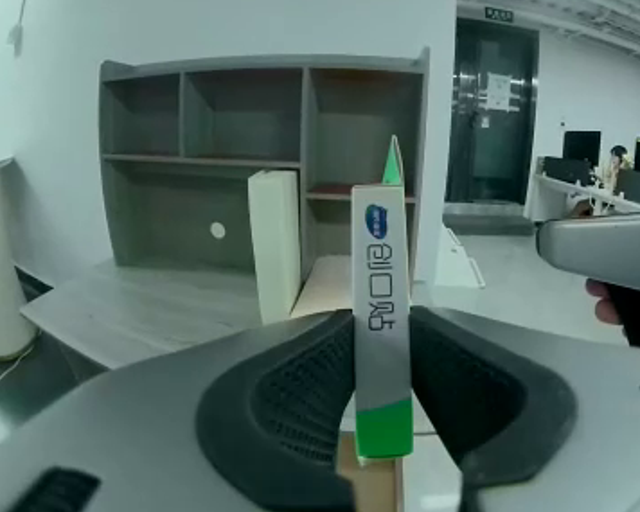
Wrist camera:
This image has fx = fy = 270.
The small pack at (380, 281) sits 0.113 meters from the camera.
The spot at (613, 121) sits 2.234 meters from the camera.
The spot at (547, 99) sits 2.407 meters from the camera.
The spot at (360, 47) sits 0.518 meters from the camera.
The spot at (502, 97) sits 2.596 meters from the camera.
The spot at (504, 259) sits 2.392 meters from the camera.
